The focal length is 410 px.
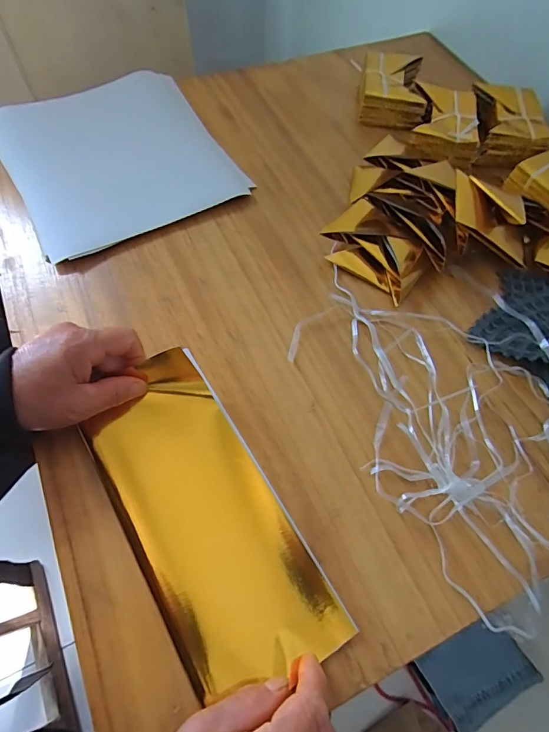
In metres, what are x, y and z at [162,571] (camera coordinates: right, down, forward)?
(-0.077, 0.142, 0.283)

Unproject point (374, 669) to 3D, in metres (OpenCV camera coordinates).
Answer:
(0.064, 0.194, 0.262)

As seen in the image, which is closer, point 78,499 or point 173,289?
point 78,499

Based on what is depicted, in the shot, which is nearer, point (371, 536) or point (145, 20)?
point (371, 536)

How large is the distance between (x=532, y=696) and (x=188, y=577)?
0.82 m

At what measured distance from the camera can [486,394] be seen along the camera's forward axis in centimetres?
35.2

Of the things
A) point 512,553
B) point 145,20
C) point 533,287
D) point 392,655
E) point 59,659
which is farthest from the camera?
point 145,20

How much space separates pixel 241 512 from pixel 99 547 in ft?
0.33

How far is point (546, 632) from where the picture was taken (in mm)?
771

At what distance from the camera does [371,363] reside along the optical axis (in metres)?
0.36

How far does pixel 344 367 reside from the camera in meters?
0.36

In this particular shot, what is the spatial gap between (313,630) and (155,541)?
0.402ft

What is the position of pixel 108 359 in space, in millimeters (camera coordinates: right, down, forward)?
(-128, -5, 314)

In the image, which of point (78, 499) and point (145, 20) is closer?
point (78, 499)

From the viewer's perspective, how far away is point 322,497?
12.22 inches

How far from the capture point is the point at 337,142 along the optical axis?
498 mm

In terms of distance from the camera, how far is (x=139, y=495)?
30.6cm

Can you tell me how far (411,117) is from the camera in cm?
50.5

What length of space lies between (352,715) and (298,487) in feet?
1.79

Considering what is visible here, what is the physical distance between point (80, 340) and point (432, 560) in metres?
0.29

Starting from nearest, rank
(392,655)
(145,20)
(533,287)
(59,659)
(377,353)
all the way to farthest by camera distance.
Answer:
(392,655) → (377,353) → (533,287) → (59,659) → (145,20)

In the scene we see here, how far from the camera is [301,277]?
410 millimetres
